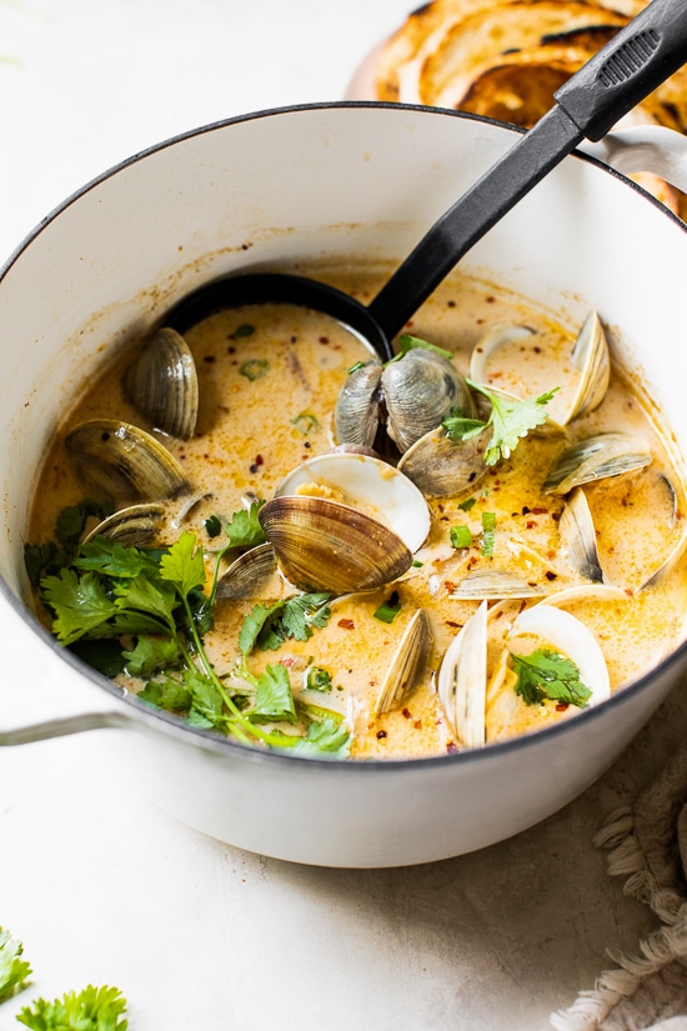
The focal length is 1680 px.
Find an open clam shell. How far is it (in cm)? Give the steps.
Position in the image: (466, 681)
Opposite edges: (462, 747), (482, 601)
Size in pixels = √((482 - 462)² + (747 - 601)²) = 147 px
True size ≈ 4.4 cm
Depth = focal length × true size / size in pixels = 1680 × 4.4 / 147 = 50.3 cm
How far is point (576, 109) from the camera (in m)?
0.532
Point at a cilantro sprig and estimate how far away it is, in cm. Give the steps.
Position in the image: (175, 629)
Opposite edges: (65, 566), (340, 719)
Size in pixels = √((340 - 65)² + (719 - 566)²) = 315 px
True size ≈ 9.8 cm
Depth = focal length × true size / size in pixels = 1680 × 9.8 / 315 = 52.3 cm
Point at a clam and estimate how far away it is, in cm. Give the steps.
Position in the image: (345, 524)
Opposite edges: (264, 529), (429, 516)
Size in pixels = √((429 - 264)² + (529 - 516)²) = 166 px
True size ≈ 5.2 cm
Depth = focal length × true size / size in pixels = 1680 × 5.2 / 166 = 52.6 cm
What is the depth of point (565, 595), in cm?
52.9
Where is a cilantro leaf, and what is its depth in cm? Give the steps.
Position in the image: (511, 420)
Opposite edges: (485, 460), (555, 388)
Size in pixels = √((555 - 485)² + (460 - 388)²) = 100 px
True size ≈ 3.3 cm
Depth = focal length × true size / size in pixels = 1680 × 3.3 / 100 = 55.4 cm
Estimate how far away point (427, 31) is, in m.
0.658
